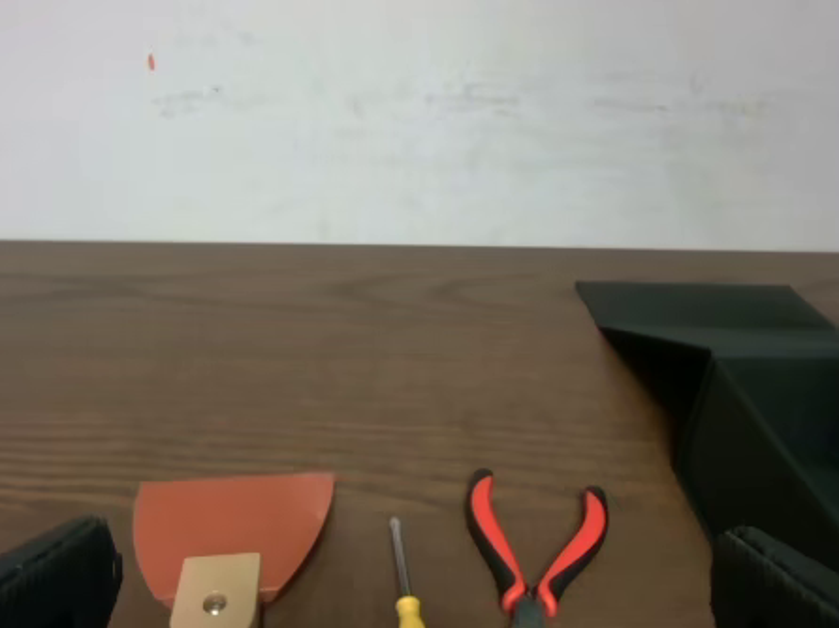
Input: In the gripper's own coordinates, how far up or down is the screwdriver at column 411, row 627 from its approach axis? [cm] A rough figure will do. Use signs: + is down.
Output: 15
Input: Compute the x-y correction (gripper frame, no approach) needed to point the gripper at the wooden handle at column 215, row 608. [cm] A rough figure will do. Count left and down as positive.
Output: [9, 14]
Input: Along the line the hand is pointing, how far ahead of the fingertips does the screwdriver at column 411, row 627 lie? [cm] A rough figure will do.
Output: 11
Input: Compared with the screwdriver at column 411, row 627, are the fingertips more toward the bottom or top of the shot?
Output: top
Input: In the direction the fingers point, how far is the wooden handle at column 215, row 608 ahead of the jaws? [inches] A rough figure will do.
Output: 4
